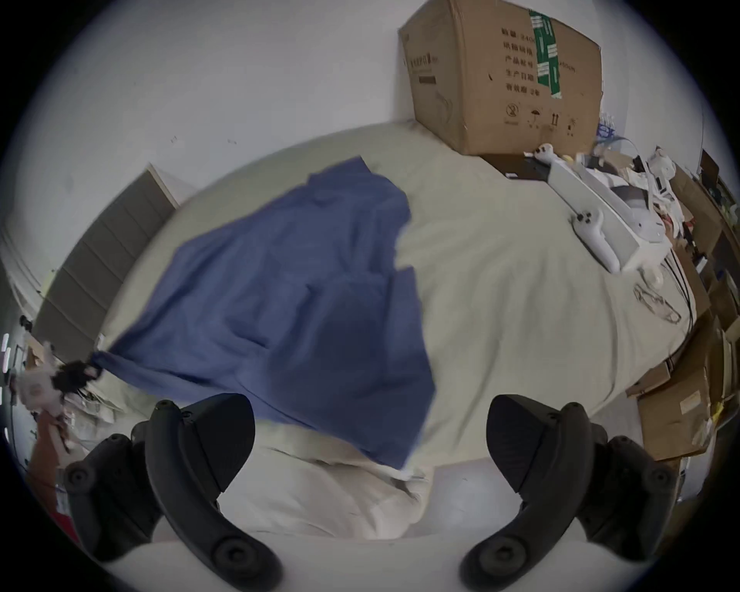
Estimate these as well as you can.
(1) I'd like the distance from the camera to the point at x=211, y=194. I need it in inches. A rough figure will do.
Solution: 32 in.
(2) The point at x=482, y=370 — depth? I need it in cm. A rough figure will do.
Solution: 20 cm.
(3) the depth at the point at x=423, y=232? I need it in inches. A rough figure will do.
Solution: 13 in.
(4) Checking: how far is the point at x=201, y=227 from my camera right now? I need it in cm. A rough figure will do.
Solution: 56 cm.
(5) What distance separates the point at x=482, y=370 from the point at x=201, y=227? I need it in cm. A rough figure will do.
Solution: 83 cm.
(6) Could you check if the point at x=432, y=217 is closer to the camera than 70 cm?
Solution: Yes.
